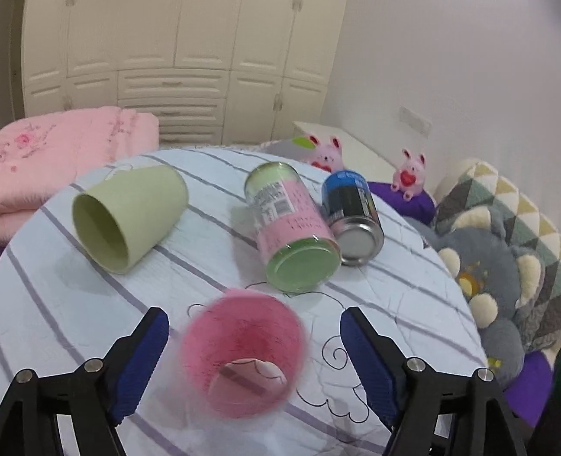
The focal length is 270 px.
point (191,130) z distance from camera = 1.79m
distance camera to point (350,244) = 0.26m
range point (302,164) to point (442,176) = 0.96m
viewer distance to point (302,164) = 0.46m
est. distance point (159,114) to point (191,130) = 0.28m
